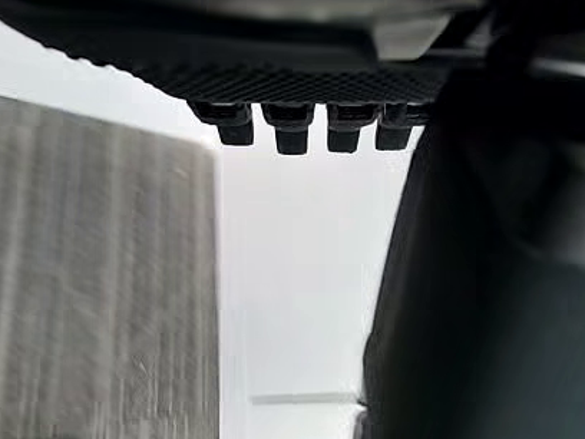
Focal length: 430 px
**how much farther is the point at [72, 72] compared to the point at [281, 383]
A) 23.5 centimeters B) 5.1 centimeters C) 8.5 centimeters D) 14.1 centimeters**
C

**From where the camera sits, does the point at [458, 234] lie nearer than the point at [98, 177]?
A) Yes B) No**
A

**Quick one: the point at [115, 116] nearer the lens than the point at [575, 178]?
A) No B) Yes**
A

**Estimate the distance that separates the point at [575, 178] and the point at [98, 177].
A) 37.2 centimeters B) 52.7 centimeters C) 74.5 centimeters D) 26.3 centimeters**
C

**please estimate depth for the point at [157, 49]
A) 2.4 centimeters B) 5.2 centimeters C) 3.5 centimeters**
B

